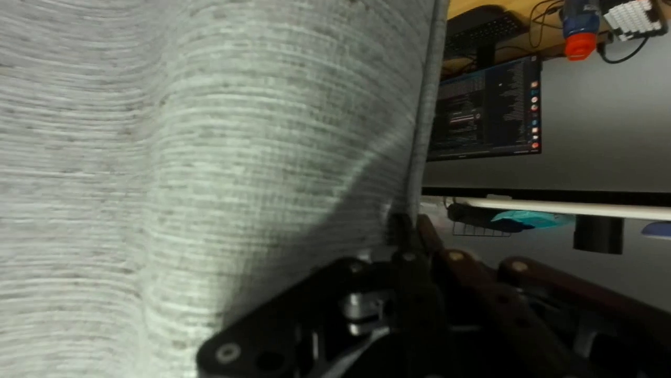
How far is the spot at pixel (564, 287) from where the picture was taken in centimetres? 10.8 cm
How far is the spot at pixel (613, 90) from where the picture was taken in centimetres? 125.0 cm
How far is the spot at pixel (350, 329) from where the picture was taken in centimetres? 12.3 cm
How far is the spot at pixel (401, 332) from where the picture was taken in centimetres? 8.5 cm
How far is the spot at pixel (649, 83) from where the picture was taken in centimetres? 117.8 cm
